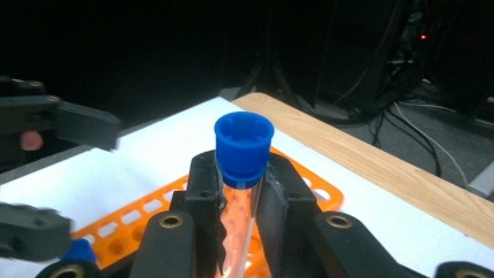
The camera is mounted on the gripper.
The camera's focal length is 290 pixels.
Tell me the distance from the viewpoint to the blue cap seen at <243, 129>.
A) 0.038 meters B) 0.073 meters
B
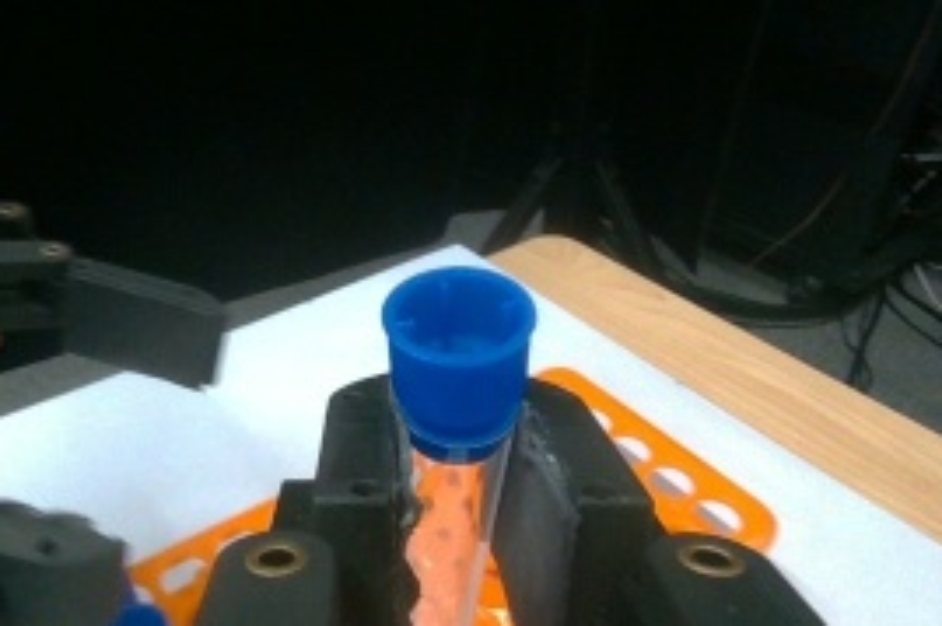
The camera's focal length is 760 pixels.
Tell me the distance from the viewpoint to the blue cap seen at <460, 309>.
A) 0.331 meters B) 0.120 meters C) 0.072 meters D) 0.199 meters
C
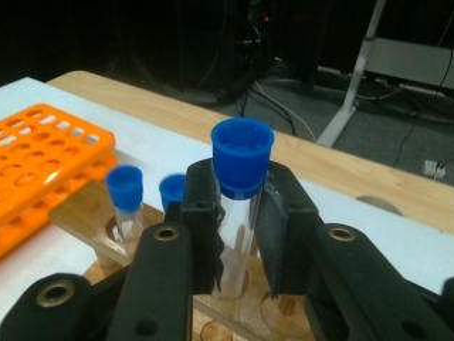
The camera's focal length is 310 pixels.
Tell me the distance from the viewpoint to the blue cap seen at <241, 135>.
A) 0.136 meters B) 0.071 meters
B
